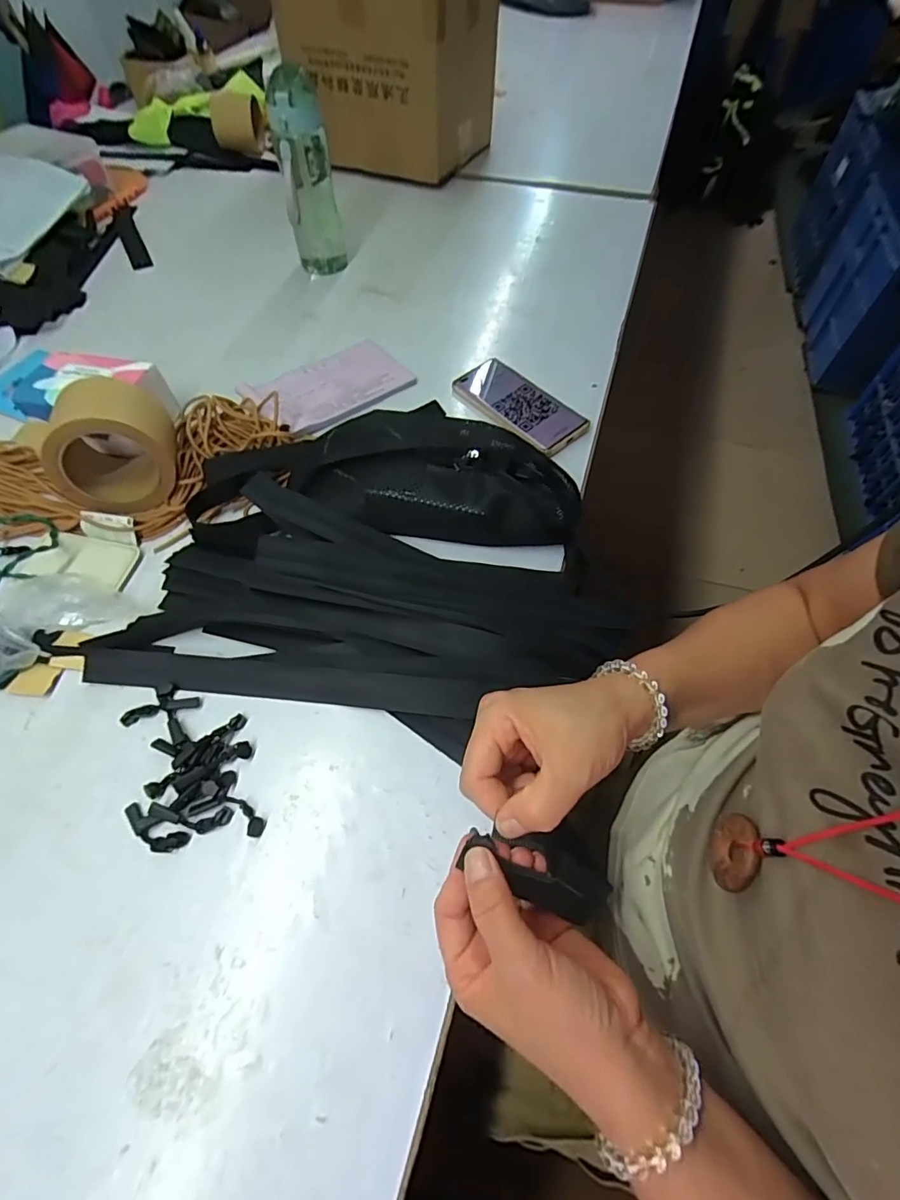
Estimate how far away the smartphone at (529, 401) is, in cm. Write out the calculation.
Edge pixels: (467, 372), (572, 441)
True span across the line of sight ≈ 15.4 cm
Span in the image = √((572 - 467)² + (441 - 372)²) = 126 px
Focal length ≈ 500 px
Depth = focal length × true span / span in the image = 500 × 15.4 / 126 = 61.1 cm
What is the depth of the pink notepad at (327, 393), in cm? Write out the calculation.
Edge pixels: (239, 391), (415, 377)
True span across the line of sight ≈ 22.1 cm
Span in the image = √((415 - 239)² + (391 - 377)²) = 177 px
Depth = focal length × true span / span in the image = 500 × 22.1 / 177 = 62.4 cm
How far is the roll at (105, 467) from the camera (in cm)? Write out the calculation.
Edge pixels: (108, 378), (108, 513)
True span across the line of sight ≈ 13.3 cm
Span in the image = 513 - 378 = 135 px
Depth = focal length × true span / span in the image = 500 × 13.3 / 135 = 49.3 cm
